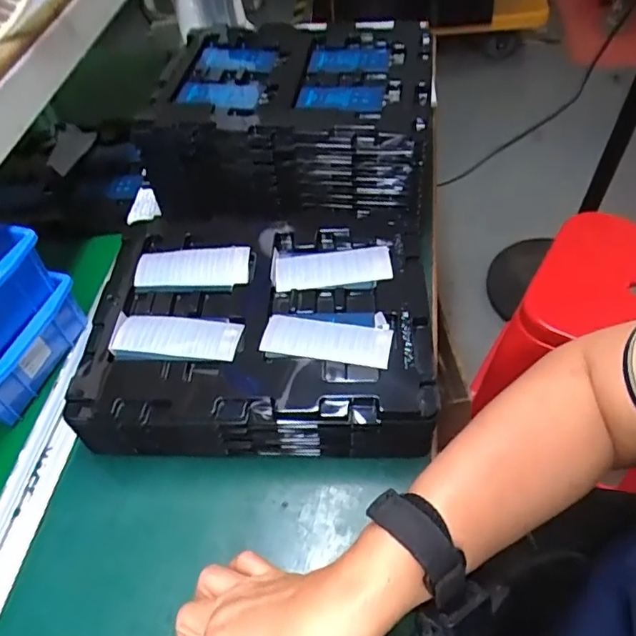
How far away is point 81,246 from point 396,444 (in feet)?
1.35

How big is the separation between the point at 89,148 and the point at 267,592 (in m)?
0.60

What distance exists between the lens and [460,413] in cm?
88.2

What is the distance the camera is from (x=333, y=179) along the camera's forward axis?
0.53 metres

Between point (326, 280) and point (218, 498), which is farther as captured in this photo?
point (326, 280)

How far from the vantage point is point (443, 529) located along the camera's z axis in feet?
1.00

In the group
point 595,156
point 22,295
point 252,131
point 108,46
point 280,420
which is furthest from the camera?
point 595,156

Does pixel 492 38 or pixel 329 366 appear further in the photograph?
pixel 492 38

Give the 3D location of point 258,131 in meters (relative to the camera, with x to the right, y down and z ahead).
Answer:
(-0.055, -0.172, 0.511)

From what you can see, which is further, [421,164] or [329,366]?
[421,164]

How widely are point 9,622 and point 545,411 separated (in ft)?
1.22

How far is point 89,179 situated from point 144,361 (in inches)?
13.29

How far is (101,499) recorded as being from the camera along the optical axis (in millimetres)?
424

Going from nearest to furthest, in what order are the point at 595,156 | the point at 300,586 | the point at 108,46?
1. the point at 300,586
2. the point at 108,46
3. the point at 595,156

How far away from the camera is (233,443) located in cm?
43.0

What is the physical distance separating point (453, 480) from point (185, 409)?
19.7 centimetres

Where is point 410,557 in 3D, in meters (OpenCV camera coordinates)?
(0.049, 0.127, 0.295)

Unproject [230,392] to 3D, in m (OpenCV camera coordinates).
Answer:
(-0.065, 0.056, 0.414)

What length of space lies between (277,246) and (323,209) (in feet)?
0.24

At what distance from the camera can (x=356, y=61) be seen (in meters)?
0.58

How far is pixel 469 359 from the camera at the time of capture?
129.8cm

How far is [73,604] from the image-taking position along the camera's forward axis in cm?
37.6

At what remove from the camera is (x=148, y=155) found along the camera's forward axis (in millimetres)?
532
